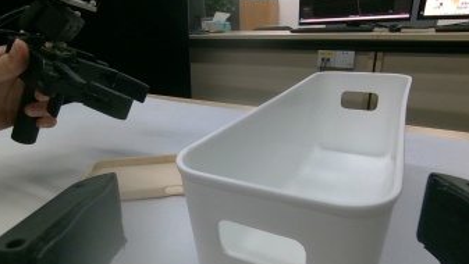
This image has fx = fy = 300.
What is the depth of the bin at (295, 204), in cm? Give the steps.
Physical size ≈ 8.6 cm
Opposite edges: (187, 196), (394, 203)
Size in pixels = √((394 - 187)² + (203 - 196)²) = 207 px
Distance from the camera = focal length · physical size / size in pixels = 300 · 8.6 / 207 = 12.5 cm
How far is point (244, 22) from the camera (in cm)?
470.8
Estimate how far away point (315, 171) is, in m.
0.333
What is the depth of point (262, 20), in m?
4.568
